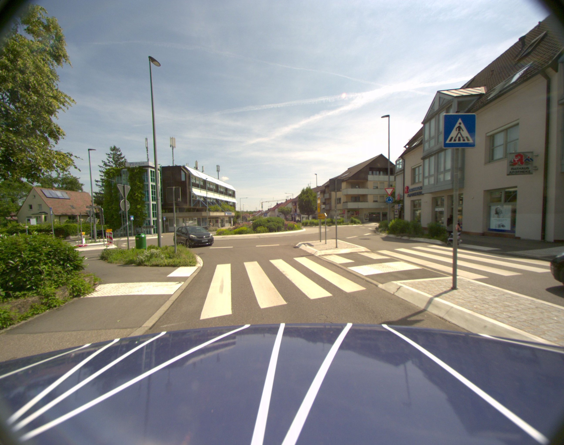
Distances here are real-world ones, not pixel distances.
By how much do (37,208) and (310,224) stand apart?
6204 centimetres

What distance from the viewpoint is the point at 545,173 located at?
8571 mm

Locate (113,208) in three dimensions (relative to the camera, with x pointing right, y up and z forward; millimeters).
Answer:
(-31410, 2993, 36716)

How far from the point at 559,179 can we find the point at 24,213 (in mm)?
80189

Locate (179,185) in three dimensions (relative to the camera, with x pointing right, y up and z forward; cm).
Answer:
(-2120, 811, 4048)

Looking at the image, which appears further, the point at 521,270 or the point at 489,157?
the point at 489,157

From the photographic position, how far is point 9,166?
16.6 feet

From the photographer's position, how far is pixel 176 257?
7874mm

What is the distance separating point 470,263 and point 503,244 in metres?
5.17

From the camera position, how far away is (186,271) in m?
7.05

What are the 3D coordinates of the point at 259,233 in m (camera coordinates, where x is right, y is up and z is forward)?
(-2.55, -0.92, 21.67)

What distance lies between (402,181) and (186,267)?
914 inches

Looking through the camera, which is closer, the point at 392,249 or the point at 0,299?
the point at 0,299

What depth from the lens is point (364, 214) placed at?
42.3m

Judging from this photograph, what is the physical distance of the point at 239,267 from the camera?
7.47m

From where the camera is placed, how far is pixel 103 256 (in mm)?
9361

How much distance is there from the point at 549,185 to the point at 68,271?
16.8 m

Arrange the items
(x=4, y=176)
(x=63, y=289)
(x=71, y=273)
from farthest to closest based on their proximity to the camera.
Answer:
(x=4, y=176) > (x=71, y=273) > (x=63, y=289)

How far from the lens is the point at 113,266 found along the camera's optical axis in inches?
319

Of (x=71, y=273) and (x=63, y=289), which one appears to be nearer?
(x=63, y=289)

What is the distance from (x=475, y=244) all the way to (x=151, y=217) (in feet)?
143

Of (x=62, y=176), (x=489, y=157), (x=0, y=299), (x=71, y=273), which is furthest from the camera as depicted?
(x=489, y=157)

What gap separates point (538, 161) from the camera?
8.93 m
